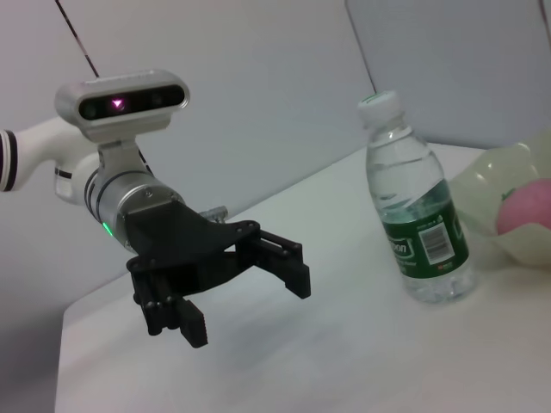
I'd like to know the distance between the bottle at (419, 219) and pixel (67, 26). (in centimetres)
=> 58.2 centimetres
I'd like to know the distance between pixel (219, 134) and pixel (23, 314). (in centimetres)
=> 39.9 centimetres
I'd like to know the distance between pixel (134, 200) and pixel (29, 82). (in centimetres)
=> 45.9 centimetres
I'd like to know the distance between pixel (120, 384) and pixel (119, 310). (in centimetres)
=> 19.3 centimetres
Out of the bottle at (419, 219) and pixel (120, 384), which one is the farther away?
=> Pixel (120, 384)
